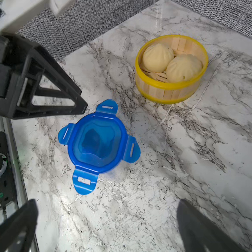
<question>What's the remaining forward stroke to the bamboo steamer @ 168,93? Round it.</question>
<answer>approx. 27 centimeters</answer>
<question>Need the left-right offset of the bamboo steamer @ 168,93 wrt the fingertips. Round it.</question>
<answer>right 14 centimeters</answer>
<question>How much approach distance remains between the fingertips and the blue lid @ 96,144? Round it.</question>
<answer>approx. 11 centimeters</answer>
